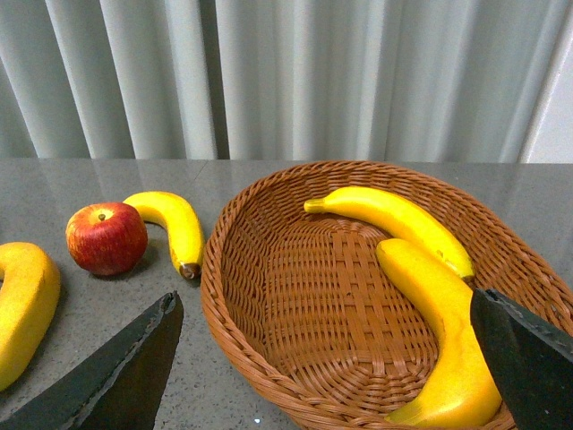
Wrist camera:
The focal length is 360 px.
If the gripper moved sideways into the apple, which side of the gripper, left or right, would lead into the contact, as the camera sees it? left
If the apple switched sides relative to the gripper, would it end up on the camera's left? no
